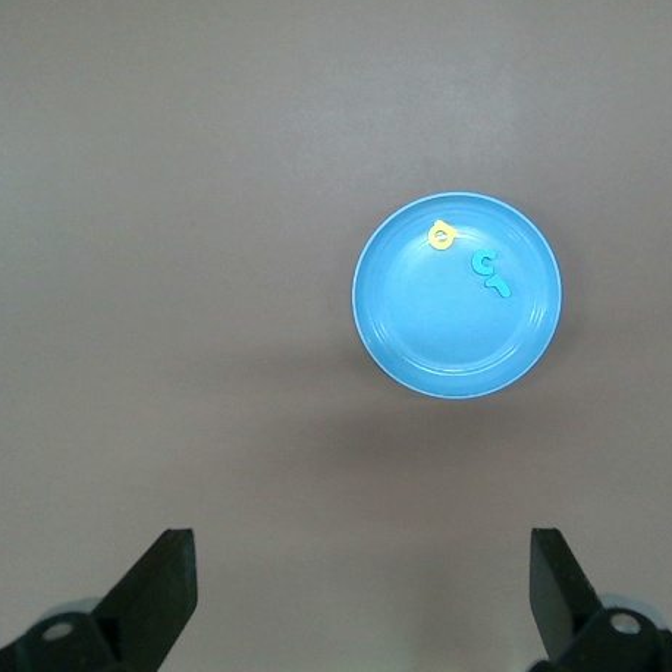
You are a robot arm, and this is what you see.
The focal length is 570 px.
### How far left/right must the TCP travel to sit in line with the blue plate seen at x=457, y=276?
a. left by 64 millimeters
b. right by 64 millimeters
b

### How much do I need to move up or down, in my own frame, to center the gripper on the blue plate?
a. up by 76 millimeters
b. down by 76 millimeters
a

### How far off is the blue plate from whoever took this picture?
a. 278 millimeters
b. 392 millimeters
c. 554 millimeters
c

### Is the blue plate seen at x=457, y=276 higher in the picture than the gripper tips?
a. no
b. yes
b

